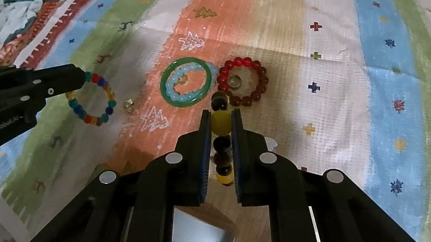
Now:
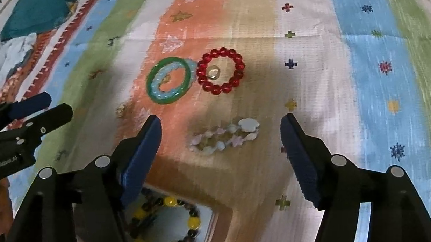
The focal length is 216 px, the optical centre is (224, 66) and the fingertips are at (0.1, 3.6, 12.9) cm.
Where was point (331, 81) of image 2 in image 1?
[350, 112]
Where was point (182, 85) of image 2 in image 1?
[201, 90]
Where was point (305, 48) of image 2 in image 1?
[330, 73]
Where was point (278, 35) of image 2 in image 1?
[304, 54]
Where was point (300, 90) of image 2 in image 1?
[320, 116]
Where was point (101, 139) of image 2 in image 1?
[103, 133]
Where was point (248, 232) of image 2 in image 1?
out of view
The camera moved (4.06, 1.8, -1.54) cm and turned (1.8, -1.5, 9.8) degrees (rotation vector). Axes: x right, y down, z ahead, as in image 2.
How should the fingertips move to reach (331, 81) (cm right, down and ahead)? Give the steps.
Same point in image 1: (350, 112)
Lens distortion: too large to triangulate
Depth ~ 24.7 cm
Right of the camera ~ 13.5 cm
Down from the camera ~ 1.8 cm
Offset = (right, down, depth) - fingertips = (13.5, 1.8, 24.7) - (0.1, 3.6, 12.9) = (13.4, -1.8, 11.8) cm
Between the fingers? no
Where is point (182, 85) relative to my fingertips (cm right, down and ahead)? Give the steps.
Same point in image 1: (201, 90)
Lens distortion: small
Without the rotation = (201, 90) rotated by (-1.8, 1.5, -9.8) degrees = (212, 100)
Parallax in x = 212 - 182 = 30 px
Pixels from centre = 212 - 224 = -12 px
Depth = (focal length * move right - pixels from centre * move ahead) / parallax = (216 * 4.06 - (-12) * (-1.54)) / 30 = (876.96 - 18.48) / 30 = 858.48 / 30 = 28.6 cm
Right of the camera ~ -5.7 cm
Down from the camera ~ 2.6 cm
Offset = (right, down, depth) - fingertips = (-5.7, 2.6, 28.6) - (0.1, 3.6, 12.9) = (-5.8, -1.0, 15.7) cm
Between the fingers? no
